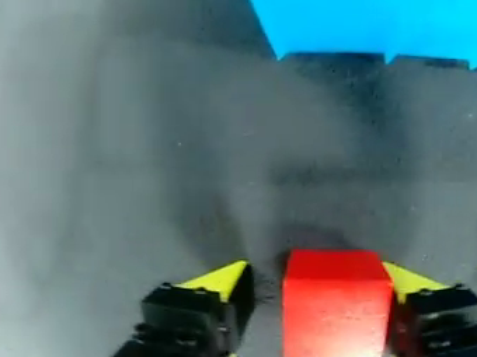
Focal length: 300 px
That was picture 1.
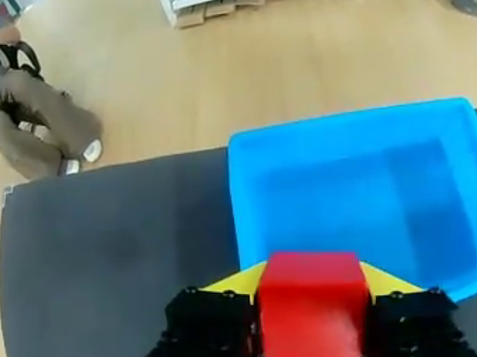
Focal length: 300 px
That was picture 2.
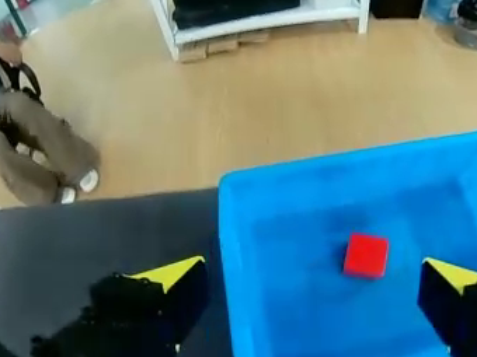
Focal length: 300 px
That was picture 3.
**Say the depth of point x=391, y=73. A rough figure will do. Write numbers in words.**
one hundred twenty-five centimetres

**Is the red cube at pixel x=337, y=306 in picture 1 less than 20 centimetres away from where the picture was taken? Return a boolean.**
true

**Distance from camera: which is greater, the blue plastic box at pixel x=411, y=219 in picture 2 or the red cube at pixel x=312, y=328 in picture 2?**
the blue plastic box

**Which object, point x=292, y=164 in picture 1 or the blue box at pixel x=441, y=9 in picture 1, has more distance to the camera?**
point x=292, y=164 in picture 1

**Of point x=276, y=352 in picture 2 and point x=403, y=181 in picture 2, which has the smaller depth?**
point x=276, y=352 in picture 2

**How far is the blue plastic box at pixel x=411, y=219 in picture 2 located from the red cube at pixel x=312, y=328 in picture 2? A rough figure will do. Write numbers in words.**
twenty-one centimetres

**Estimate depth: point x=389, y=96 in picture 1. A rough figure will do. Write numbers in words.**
nine centimetres

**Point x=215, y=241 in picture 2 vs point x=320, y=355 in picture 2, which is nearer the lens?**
point x=320, y=355 in picture 2

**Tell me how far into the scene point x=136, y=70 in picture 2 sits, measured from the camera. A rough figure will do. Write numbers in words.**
one hundred fifty-one centimetres

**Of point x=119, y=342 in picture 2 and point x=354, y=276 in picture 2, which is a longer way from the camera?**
point x=119, y=342 in picture 2

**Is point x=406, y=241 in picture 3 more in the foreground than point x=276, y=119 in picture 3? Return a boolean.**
true

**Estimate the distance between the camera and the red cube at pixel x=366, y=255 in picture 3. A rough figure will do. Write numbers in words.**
nineteen centimetres

